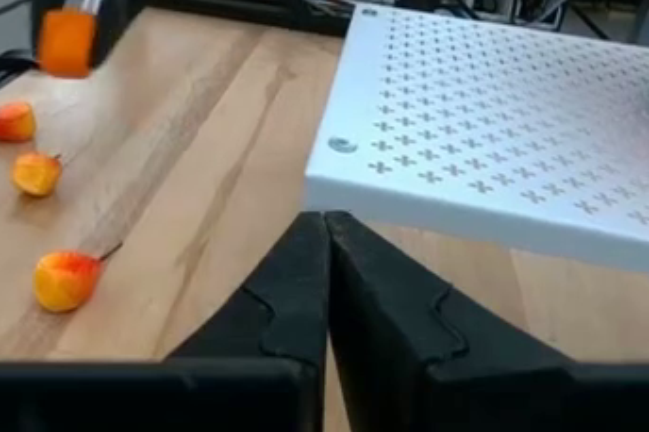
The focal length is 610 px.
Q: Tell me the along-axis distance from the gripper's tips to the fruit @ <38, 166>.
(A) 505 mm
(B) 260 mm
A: B
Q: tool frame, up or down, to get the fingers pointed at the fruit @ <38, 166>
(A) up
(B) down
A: B
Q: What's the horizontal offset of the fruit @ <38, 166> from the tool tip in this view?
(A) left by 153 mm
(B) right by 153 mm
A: A
